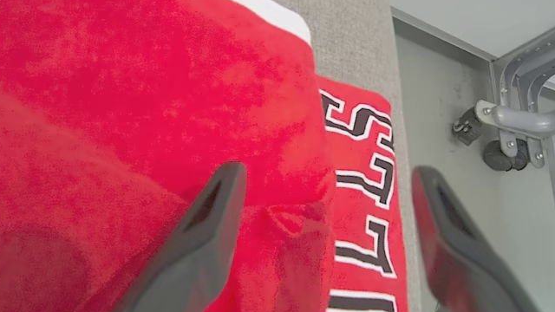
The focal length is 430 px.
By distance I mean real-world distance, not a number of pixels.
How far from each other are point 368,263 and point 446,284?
4.13 inches

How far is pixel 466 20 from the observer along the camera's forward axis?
72.7cm

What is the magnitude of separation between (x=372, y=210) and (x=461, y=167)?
0.658 meters

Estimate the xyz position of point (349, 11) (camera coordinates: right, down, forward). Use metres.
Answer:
(0.044, -0.090, 0.258)

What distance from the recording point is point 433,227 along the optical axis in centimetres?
8.4

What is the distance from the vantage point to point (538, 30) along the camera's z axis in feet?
2.390

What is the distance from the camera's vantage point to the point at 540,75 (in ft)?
2.544

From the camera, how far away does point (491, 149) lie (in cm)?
79.6

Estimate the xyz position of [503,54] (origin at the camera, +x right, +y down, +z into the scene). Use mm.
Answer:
(457, -208, 806)

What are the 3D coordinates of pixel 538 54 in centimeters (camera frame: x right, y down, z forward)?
(50.5, -19.9, 75.9)

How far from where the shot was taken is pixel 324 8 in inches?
9.70

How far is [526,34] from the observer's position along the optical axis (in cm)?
74.1

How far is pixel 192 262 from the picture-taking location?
79 millimetres

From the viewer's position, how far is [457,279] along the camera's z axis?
0.244 ft
